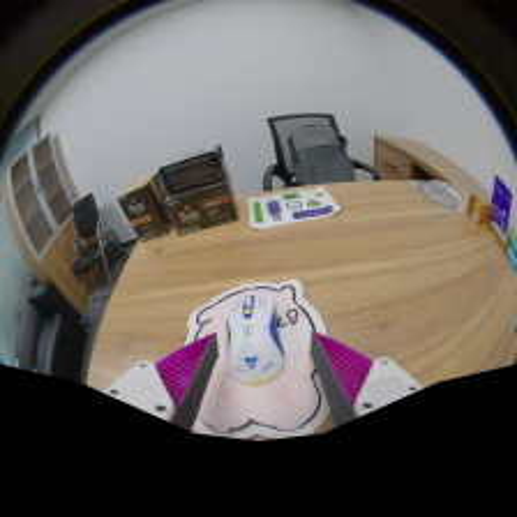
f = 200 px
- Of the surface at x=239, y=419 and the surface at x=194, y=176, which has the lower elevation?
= surface at x=239, y=419
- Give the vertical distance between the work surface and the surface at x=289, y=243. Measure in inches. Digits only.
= 0.0
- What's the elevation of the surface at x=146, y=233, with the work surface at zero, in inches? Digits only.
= 1.0
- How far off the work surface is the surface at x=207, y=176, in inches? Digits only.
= 4.7
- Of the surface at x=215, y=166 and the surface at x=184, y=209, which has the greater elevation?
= surface at x=215, y=166
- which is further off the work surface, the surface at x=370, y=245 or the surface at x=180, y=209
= surface at x=180, y=209
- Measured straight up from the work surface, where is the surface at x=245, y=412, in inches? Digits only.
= 0.7
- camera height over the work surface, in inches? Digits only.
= 9.8
